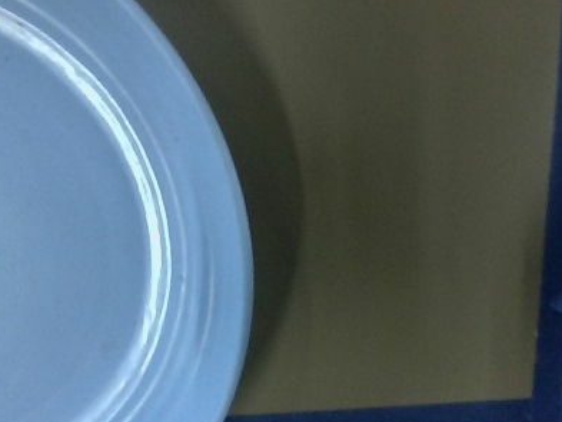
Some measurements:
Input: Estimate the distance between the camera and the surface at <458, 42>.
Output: The distance between the lens and the surface at <458, 42> is 184 mm.
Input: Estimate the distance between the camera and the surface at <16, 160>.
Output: The distance between the lens and the surface at <16, 160> is 176 mm.
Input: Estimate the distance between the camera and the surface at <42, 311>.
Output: The distance between the lens and the surface at <42, 311> is 188 mm.
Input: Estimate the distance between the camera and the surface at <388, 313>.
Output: The distance between the lens and the surface at <388, 313> is 203 mm.
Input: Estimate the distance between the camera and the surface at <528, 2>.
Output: The distance between the lens and the surface at <528, 2> is 183 mm.
